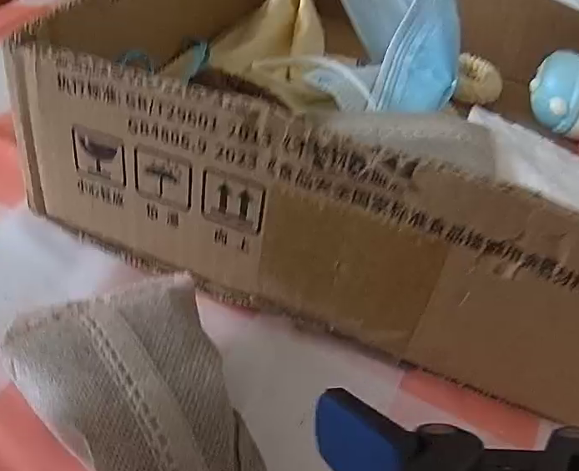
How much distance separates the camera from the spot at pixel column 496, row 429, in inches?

The depth is 7.8 in.

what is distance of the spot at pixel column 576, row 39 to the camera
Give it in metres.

0.345 m.

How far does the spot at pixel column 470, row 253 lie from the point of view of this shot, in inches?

I'd say 6.7 in.

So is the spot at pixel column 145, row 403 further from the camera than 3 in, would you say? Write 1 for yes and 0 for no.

1

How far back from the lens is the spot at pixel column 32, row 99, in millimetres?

Estimated at 192 mm.

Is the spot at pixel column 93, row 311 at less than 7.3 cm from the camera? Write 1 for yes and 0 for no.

0

